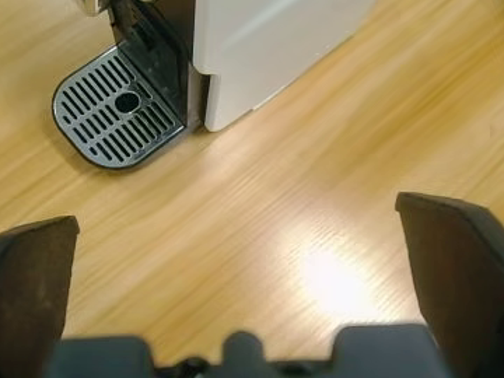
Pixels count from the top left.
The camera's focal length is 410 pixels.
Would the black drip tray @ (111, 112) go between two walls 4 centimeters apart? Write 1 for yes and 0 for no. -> 0
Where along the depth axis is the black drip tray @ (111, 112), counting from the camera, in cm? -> 31.5 centimeters
